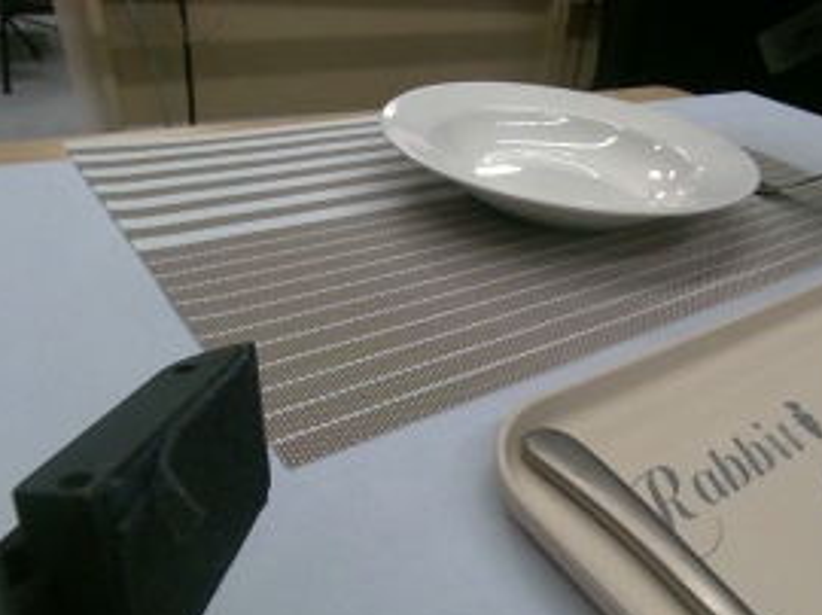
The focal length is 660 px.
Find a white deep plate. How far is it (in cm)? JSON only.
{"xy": [576, 159], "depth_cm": 42.7}
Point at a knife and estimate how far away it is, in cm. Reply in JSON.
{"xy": [558, 455], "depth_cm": 20.0}
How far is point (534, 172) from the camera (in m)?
0.398
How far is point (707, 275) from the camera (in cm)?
33.3
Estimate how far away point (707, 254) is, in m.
0.354
